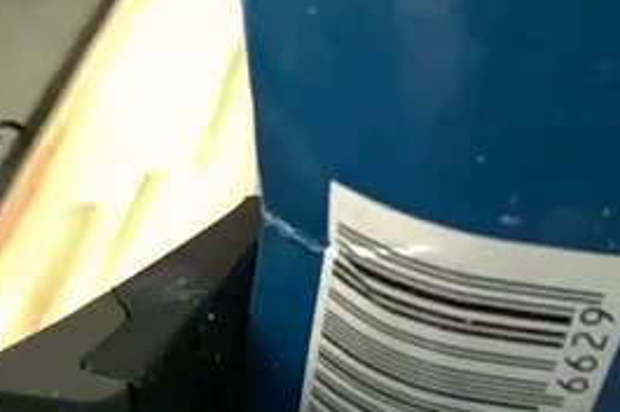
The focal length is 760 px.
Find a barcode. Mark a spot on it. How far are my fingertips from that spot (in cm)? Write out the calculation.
Where the fingertips would meet: at (479, 234), depth ≈ 10.9 cm
Barcode: at (464, 366), depth ≈ 6.5 cm
Ahead = object depth - fingertip depth = 6.5 - 10.9 = -4.4 cm
Right of the fingertips ≈ -0.5 cm
Down from the fingertips ≈ 0.4 cm
Distance = √(ahead² + right² + down²) = √((-4.4)² + (-0.5)² + 0.4²) = 4.4 cm
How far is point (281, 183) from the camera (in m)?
0.067
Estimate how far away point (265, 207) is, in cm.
7.0
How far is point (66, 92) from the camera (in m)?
0.592
